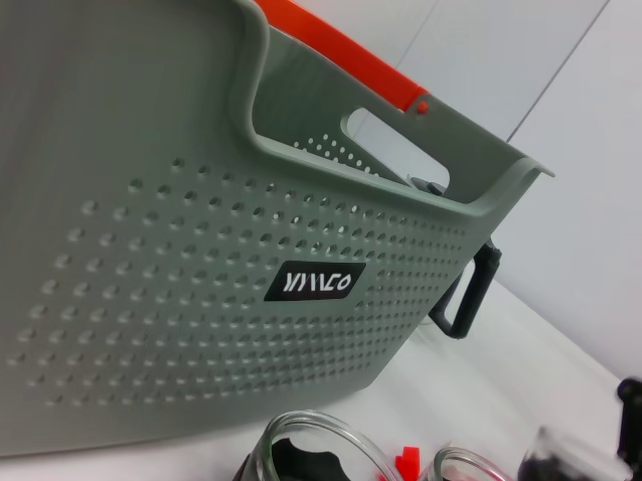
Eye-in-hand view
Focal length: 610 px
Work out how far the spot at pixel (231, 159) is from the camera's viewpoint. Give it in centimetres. 19.2 cm
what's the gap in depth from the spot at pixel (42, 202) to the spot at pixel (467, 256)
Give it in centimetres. 19.9 cm
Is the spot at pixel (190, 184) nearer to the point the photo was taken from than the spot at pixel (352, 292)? Yes
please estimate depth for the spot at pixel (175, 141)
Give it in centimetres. 17.7 cm
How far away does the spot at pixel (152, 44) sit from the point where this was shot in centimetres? 15.5 cm
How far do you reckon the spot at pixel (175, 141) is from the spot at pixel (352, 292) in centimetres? 14.4 cm
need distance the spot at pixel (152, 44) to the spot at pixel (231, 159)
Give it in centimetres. 4.7 cm
